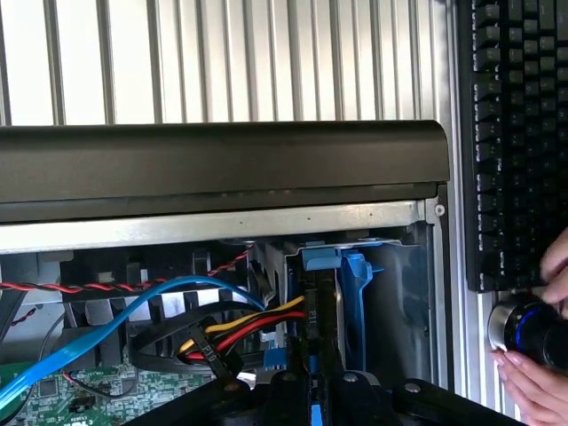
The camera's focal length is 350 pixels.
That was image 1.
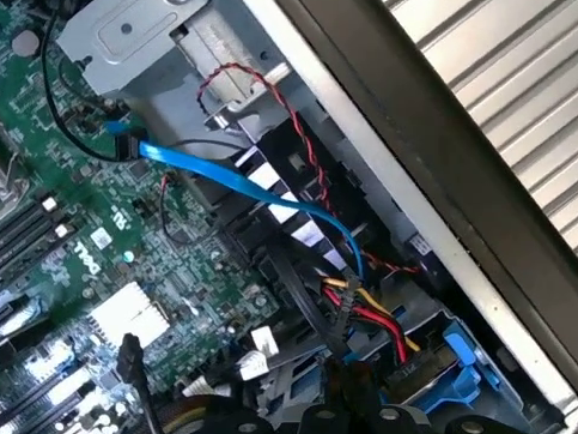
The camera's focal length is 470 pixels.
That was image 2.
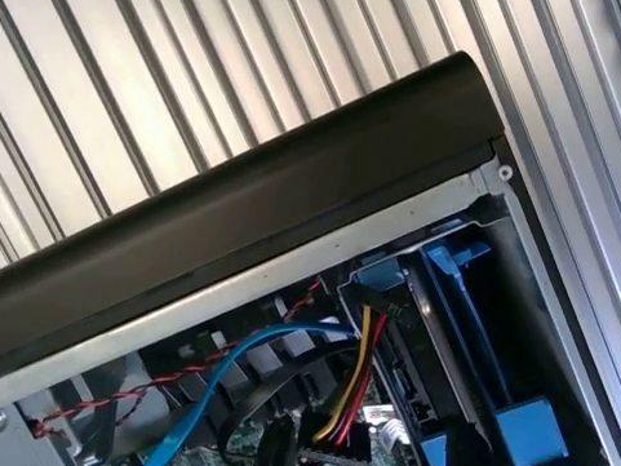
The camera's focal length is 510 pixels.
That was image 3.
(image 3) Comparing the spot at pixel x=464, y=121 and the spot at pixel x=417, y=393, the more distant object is the spot at pixel x=417, y=393.
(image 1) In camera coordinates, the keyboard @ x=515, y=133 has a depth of 321mm.
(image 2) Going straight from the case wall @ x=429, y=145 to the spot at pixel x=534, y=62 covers 226mm.
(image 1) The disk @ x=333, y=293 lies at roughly 168mm from the camera.
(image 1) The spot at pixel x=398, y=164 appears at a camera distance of 152mm.
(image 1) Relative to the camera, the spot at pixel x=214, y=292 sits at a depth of 206mm.
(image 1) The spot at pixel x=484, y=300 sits 359mm from the camera.
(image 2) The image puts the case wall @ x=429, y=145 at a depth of 188mm.
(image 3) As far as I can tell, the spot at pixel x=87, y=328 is 193mm from the camera.
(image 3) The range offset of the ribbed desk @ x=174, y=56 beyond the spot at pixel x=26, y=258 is 147mm.
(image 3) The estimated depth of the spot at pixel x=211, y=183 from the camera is 184mm.
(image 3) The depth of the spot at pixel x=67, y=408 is 202mm.
